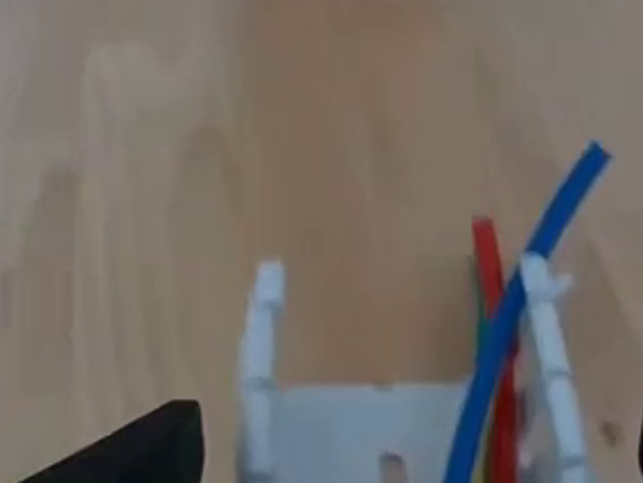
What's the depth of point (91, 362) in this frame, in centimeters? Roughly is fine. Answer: I'd say 16 centimeters.
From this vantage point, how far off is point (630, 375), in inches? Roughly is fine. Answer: Looks like 6 inches.
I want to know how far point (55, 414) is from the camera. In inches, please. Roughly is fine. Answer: It's about 6 inches away.
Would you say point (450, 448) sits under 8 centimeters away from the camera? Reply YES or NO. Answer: NO.
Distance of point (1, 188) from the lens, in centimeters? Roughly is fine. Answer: 19 centimeters from the camera.
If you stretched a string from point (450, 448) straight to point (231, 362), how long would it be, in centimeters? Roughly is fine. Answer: approx 5 centimeters
